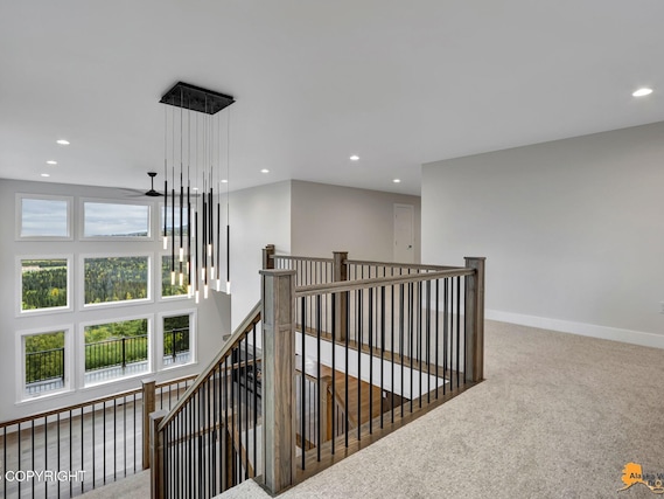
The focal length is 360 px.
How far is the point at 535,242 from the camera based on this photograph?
15.2ft

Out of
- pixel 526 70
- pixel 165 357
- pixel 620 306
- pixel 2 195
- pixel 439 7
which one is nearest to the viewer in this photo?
pixel 439 7

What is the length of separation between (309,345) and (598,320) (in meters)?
3.58

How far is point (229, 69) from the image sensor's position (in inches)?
101

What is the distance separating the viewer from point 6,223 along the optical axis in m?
7.19

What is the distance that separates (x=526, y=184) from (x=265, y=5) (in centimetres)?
404

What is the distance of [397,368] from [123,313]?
764 centimetres

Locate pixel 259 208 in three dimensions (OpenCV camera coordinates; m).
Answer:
(-1.58, -0.89, 7.82)

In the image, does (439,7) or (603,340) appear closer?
(439,7)

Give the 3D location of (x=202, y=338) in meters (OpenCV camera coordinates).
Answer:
(-3.62, 2.48, 10.00)

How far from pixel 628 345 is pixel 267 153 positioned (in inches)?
194

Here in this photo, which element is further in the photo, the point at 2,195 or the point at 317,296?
the point at 2,195

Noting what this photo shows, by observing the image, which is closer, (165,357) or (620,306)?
(620,306)

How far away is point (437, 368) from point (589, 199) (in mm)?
2883

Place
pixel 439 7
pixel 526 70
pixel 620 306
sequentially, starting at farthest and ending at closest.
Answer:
pixel 620 306, pixel 526 70, pixel 439 7

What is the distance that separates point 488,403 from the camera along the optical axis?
2660 millimetres

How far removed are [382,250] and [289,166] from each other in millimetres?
3618

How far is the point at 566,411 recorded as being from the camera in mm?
2516

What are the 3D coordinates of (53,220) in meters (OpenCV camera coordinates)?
(-6.10, -0.64, 7.81)

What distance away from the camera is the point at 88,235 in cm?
824

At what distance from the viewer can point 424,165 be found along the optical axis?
5.74 meters

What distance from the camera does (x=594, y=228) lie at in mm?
4149

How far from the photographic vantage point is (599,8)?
1905mm
